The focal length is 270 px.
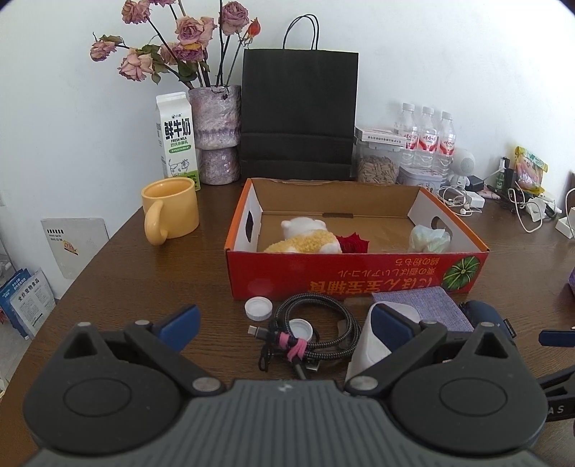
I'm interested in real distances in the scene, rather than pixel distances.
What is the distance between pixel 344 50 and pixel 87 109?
78.4cm

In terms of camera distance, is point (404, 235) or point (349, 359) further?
point (404, 235)

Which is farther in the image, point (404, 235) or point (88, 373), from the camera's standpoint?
point (404, 235)

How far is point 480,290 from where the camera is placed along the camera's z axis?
0.314 meters

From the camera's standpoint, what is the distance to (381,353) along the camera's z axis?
0.155 metres

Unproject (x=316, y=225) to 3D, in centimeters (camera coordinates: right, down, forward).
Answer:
(4.0, -2.0, 35.6)

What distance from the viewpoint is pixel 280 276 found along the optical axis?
0.282 m

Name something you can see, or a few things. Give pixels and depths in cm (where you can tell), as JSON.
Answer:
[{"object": "coiled braided cable", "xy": [328, 344]}, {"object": "pale crumpled wad", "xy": [429, 239], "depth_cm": 33.4}, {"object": "yellow mug", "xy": [171, 210], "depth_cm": 39.0}, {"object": "plush toy", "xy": [306, 239], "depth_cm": 31.4}, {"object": "red cardboard box", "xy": [359, 275], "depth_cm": 28.2}]

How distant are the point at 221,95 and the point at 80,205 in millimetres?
708

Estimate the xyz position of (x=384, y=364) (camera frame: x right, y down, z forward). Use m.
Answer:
(0.028, 0.036, 0.067)

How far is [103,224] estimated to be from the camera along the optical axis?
821mm

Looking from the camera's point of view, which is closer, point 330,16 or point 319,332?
point 319,332

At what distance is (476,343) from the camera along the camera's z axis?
6.9 cm

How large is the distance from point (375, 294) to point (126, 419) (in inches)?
11.38

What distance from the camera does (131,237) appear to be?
419mm

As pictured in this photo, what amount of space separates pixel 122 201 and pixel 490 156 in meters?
1.220

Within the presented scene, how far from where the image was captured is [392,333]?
110 millimetres

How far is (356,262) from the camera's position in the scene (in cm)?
27.2
